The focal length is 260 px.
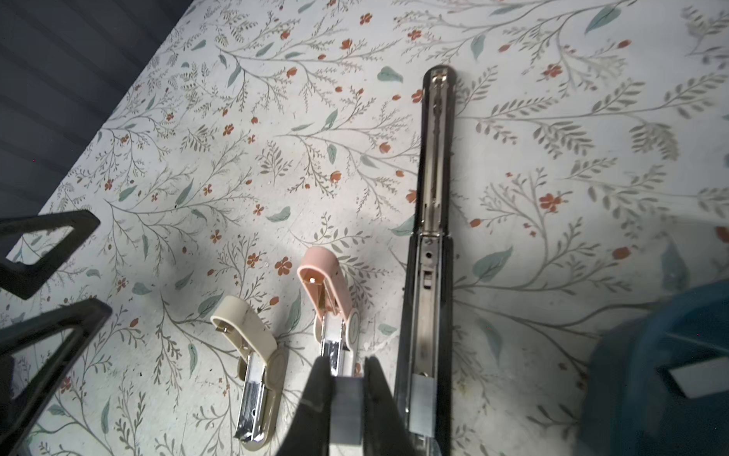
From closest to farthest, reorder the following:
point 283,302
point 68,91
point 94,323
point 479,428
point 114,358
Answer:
point 94,323 → point 479,428 → point 283,302 → point 114,358 → point 68,91

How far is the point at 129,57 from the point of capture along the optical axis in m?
0.45

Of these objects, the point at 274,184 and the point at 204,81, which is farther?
the point at 204,81

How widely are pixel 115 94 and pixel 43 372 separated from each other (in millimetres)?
537

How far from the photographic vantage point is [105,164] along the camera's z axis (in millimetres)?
373

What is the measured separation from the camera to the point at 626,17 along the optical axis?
0.23m

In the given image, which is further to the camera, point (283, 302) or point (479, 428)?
point (283, 302)

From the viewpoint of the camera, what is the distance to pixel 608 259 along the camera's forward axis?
177 millimetres

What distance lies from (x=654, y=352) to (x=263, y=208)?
27.3 cm

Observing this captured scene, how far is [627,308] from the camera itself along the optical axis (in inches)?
6.59

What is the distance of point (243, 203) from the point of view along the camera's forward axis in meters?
0.27

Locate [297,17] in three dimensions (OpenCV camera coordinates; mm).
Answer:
(-95, -277, 355)

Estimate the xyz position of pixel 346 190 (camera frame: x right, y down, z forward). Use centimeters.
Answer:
(-1.8, -3.3, 24.5)

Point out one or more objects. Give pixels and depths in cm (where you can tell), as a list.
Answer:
- staple strip [694,379]
- blue tray [653,338]: 10.8 cm

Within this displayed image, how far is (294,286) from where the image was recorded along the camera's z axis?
228 mm

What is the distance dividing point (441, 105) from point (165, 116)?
0.40 m

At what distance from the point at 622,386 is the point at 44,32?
723 millimetres

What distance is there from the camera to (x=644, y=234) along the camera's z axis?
177 millimetres
